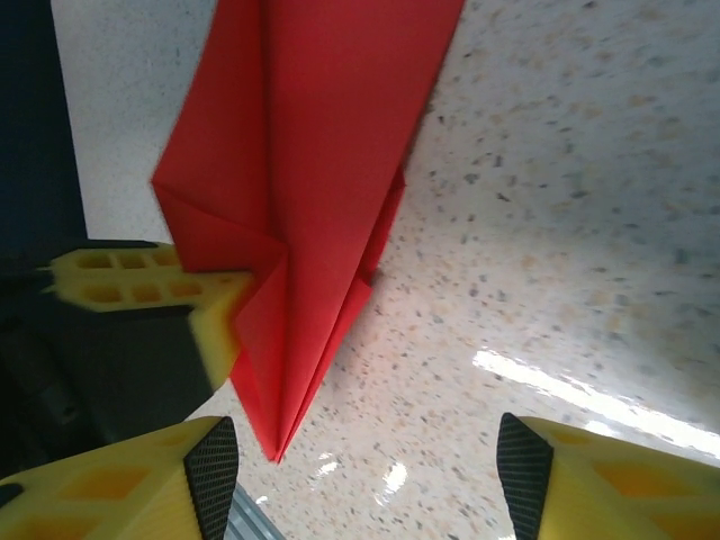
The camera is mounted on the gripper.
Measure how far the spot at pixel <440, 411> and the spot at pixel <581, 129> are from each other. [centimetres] 10.1cm
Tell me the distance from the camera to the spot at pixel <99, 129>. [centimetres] 46.3cm
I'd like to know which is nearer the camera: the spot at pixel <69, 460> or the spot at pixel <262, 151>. the spot at pixel <69, 460>
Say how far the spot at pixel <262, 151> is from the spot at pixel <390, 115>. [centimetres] 4.6cm
